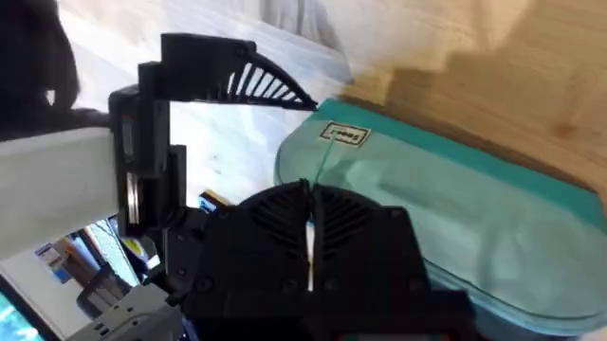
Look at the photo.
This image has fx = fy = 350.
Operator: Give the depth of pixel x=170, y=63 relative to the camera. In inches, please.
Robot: Depth: 8.2 inches.
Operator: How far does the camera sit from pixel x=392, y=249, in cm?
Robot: Maybe 12.6 centimeters.
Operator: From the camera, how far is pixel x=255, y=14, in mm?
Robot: Roughly 298 millimeters.
